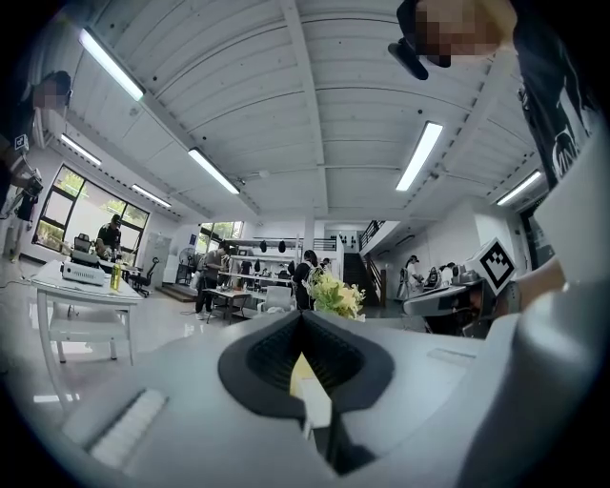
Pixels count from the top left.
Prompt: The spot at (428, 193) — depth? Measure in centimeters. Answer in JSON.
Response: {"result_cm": 222.2}

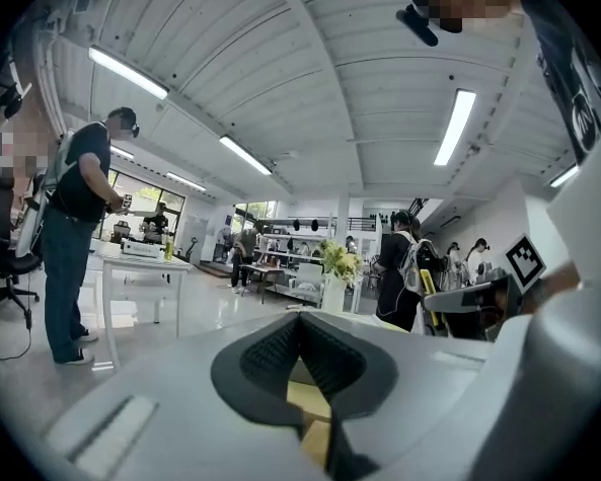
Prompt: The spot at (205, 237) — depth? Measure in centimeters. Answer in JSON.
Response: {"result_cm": 472.1}

